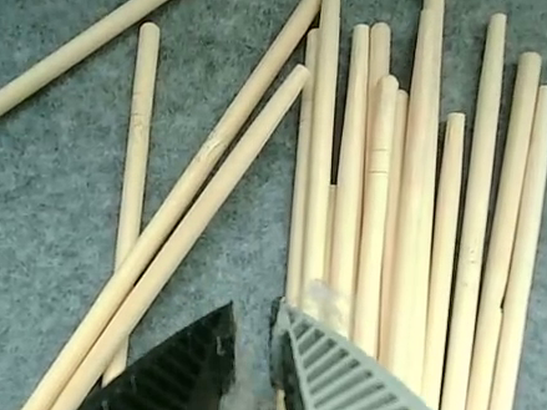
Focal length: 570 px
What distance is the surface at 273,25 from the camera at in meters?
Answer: Around 0.153 m.
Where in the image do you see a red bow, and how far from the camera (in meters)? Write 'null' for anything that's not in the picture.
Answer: null
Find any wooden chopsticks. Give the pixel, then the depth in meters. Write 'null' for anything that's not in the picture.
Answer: 404,212, 0.141 m
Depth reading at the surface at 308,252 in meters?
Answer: Around 0.138 m.
